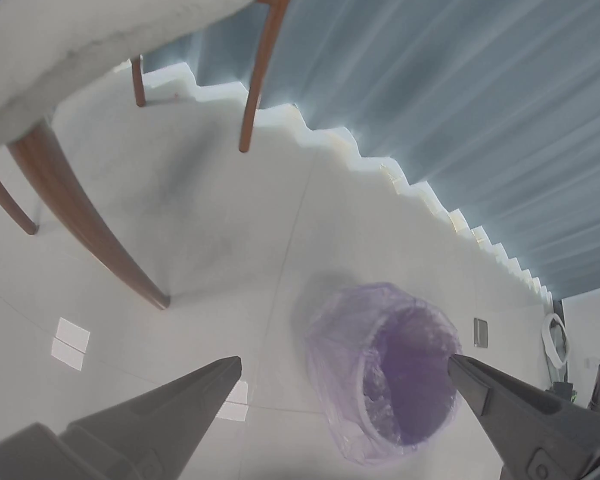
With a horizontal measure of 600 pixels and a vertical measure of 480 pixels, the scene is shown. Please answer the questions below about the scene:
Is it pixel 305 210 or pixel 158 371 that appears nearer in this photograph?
pixel 158 371

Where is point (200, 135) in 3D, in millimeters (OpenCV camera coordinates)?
(-275, -279, 561)

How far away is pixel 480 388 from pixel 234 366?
10.2 centimetres

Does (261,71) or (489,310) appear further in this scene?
(489,310)

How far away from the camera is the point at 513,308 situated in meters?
0.798

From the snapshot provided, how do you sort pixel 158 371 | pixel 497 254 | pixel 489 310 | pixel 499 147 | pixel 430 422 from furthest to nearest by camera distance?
1. pixel 497 254
2. pixel 489 310
3. pixel 499 147
4. pixel 158 371
5. pixel 430 422

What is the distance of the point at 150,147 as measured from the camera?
1.639 feet

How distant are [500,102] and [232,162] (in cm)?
73.8

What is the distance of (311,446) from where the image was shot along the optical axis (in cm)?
37.3

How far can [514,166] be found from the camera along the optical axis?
493 millimetres

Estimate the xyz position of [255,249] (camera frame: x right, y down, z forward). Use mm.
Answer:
(-100, 21, 501)

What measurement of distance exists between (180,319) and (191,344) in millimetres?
52

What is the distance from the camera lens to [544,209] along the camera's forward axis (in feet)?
1.847

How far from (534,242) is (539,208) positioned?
27.0 cm

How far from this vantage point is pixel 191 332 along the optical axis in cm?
39.8

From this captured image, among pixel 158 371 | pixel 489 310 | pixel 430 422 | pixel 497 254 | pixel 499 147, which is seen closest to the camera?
pixel 430 422

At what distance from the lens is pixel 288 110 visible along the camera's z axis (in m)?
0.688

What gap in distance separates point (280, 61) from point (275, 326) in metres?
0.633

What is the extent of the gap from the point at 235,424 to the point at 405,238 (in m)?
0.683

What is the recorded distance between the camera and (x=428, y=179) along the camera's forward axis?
0.745 metres

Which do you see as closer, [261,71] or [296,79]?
[261,71]

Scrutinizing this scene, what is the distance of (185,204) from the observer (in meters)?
0.486

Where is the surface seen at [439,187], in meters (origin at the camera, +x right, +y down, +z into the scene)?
(0.524, -0.209, 0.733)
